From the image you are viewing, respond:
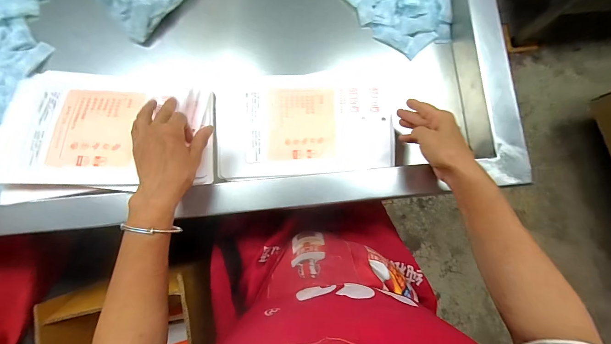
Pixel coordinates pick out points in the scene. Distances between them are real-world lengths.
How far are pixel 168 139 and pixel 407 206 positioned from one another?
0.951 meters

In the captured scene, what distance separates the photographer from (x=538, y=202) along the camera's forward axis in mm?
1073

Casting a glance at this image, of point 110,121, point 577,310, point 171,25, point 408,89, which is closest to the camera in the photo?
point 577,310

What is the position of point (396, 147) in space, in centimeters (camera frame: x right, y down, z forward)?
(14.8, -4.1, 45.7)

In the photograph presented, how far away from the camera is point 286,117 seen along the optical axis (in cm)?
46.2

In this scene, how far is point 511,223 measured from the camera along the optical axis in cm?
30.8

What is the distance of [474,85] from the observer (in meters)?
0.448

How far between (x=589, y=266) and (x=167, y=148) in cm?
154.1

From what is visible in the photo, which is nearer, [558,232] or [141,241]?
[141,241]

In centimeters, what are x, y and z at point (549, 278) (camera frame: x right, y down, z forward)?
(25.3, 11.1, 28.9)

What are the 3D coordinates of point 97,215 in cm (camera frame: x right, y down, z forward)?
(-45.8, 9.5, 61.3)

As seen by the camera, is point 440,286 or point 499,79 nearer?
point 499,79

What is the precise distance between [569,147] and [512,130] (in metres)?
0.995

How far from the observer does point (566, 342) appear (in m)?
0.268

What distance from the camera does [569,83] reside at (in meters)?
1.056

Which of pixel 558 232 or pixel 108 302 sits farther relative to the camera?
pixel 558 232

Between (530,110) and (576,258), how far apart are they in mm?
619

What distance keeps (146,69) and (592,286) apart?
5.413 feet

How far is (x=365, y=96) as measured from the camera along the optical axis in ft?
1.495

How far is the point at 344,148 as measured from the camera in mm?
455

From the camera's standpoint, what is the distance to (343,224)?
0.548m

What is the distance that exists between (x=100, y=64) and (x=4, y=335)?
1.684 ft

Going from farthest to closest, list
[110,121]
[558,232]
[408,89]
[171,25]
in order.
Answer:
1. [558,232]
2. [408,89]
3. [171,25]
4. [110,121]
